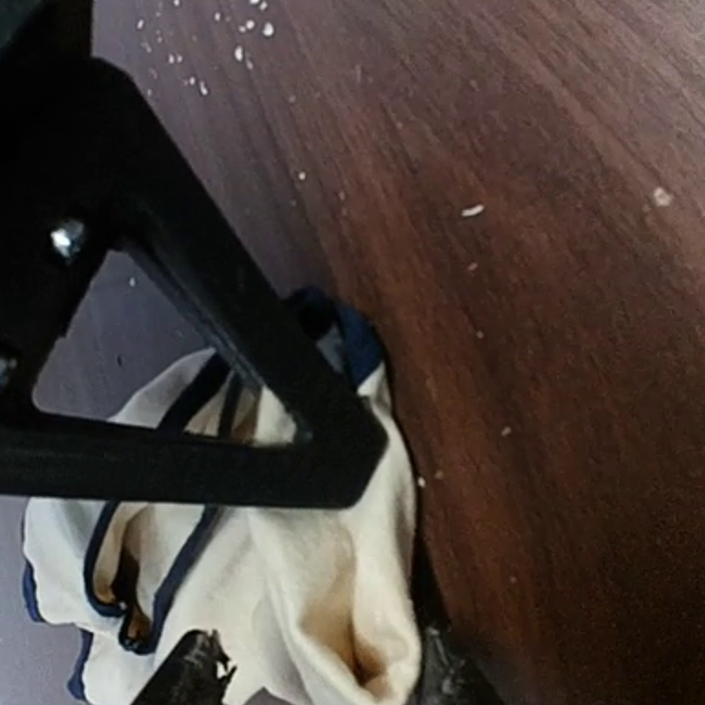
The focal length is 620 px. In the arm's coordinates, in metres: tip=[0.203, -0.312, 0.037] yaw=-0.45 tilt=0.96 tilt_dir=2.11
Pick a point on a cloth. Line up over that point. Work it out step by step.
Cloth: pixel (300, 590)
Going straight down, the gripper lands at: (324, 659)
Offset right in the image ≈ -0.007 m
Offset up in the image ≈ 0.011 m
Image right, in the arm's axes = (cos(yaw), sin(yaw)) = (cos(-0.45), sin(-0.45)) = (0.900, -0.435)
Image up, in the arm's axes = (-sin(yaw), cos(yaw)) = (0.435, 0.900)
Move = offset right × image right + offset up × image up = -0.007 × (0.900, -0.435) + 0.011 × (0.435, 0.900) = (-0.002, 0.013) m
Target = tip + move = (0.203, -0.312) + (-0.002, 0.013) = (0.201, -0.299) m
Length of the move = √((-0.002)² + 0.013²) = 0.013 m
Lined up before the move (within 0.02 m)? 0.013 < 0.02, so yes
